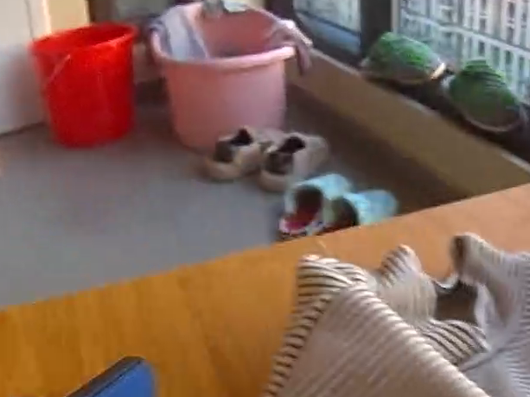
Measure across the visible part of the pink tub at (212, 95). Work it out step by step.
Real size ≈ 34.7 cm
Edges: (168, 95), (286, 61)
Size in the image = √((286 − 168)² + (95 − 61)²) = 123 px
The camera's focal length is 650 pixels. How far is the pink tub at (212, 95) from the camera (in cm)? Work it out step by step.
Depth = focal length × real size / size in the image = 650 × 34.7 / 123 = 183.4 cm
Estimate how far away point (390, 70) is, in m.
1.562
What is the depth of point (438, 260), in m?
0.367
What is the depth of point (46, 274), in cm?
126.9
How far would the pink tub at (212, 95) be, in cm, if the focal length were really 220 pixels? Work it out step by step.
Depth = focal length × real size / size in the image = 220 × 34.7 / 123 = 62.1 cm
